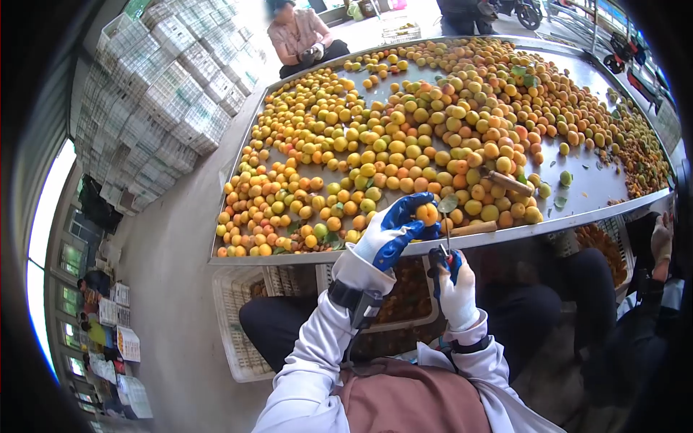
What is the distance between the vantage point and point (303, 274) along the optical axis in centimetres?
101.3

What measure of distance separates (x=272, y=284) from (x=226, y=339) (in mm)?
351

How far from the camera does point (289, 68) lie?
3.533 feet

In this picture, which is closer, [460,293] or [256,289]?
[460,293]

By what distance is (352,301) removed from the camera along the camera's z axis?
1.103ft

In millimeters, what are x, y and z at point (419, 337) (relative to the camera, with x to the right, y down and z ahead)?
(247, 468, 737)

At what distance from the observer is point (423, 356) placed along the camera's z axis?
394mm

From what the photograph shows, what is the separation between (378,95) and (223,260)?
2.859 ft

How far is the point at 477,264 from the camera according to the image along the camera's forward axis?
26.94 inches

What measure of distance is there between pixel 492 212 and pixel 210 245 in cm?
88.3

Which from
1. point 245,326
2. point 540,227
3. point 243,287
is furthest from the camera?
point 243,287

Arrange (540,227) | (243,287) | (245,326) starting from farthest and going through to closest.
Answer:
(243,287) > (245,326) > (540,227)

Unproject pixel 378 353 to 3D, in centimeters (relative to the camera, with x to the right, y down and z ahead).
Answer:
(8.8, 52.1, 71.6)

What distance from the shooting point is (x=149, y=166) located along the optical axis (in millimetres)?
1572

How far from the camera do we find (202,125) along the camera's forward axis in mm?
1603

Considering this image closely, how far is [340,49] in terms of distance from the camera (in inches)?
41.82

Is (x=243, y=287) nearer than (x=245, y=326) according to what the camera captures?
No

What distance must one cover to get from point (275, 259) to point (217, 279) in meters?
0.546

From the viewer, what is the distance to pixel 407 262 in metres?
0.748

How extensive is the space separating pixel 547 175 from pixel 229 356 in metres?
1.285

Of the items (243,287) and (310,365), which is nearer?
(310,365)

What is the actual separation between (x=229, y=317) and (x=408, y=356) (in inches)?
30.82

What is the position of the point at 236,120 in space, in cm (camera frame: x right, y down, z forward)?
(-122.3, -98.8, 190.0)
